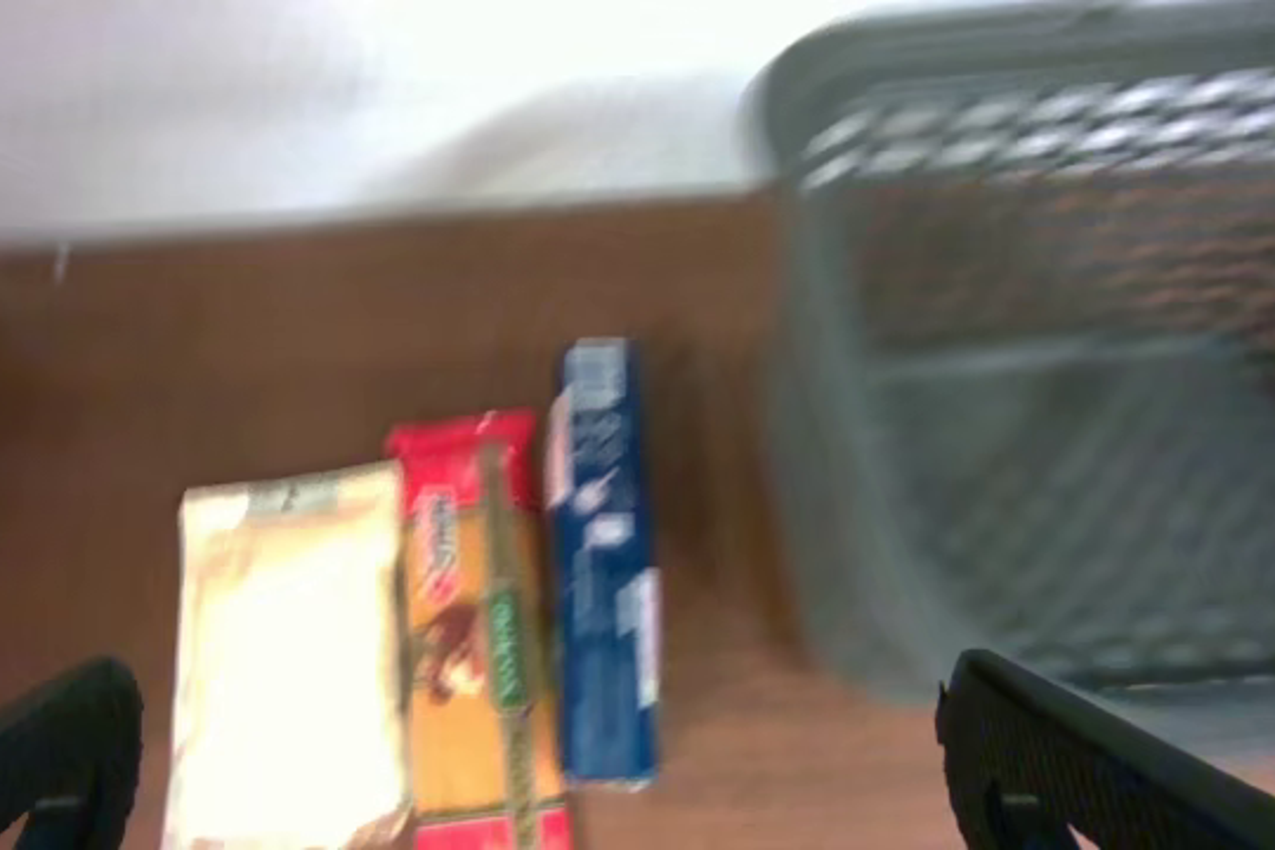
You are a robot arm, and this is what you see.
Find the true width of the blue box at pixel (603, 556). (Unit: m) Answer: I'd put it at 0.06 metres.
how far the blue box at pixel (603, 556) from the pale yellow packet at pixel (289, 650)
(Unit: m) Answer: The distance is about 0.21 metres.
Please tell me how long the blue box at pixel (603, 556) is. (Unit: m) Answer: It's about 0.27 metres long.
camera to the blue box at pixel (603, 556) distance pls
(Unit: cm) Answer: Maybe 45 centimetres.
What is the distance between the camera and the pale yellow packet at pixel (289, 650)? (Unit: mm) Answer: Looks like 486 millimetres.
